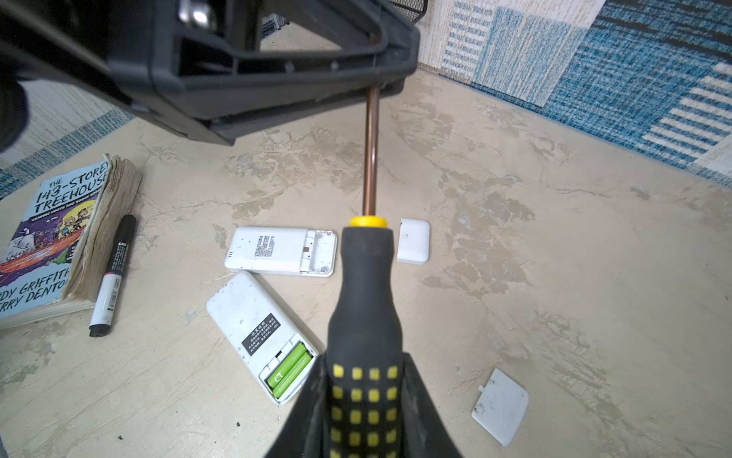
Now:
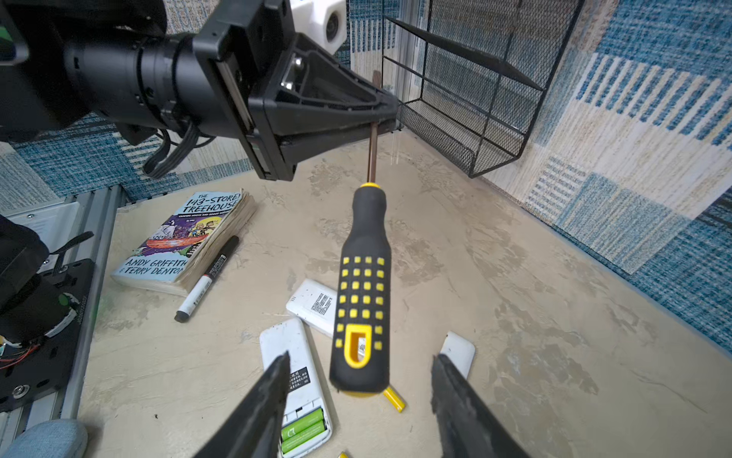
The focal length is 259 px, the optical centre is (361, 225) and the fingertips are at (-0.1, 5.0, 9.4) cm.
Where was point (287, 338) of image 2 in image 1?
[239, 296]
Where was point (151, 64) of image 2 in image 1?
out of view
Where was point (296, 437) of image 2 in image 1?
[285, 379]
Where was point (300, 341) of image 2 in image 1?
[256, 292]
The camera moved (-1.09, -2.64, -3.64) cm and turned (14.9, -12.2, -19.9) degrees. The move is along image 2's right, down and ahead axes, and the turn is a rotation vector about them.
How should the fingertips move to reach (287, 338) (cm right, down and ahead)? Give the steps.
Same point in image 1: (239, 296)
Lens distortion: small, but non-square pixels can throw off triangulation
Depth by eye ≈ 31.9 cm
Right of the camera ≈ -9.2 cm
Down from the camera ≈ 13.0 cm
Offset = (right, down, depth) − fingertips = (-9.2, 13.0, 31.9) − (-0.1, 5.0, 9.4) = (-9.1, 8.0, 22.5) cm
Between the fingers? no
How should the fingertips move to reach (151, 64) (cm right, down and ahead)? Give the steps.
Same point in image 1: out of view, so can't triangulate
Depth by eye ≈ 14.9 cm
Right of the camera ≈ -12.2 cm
Down from the camera ≈ -8.7 cm
Offset = (right, down, depth) − fingertips = (-12.2, -8.7, 14.9) − (-0.1, 5.0, 9.4) = (-12.1, -13.7, 5.5) cm
Between the fingers? no
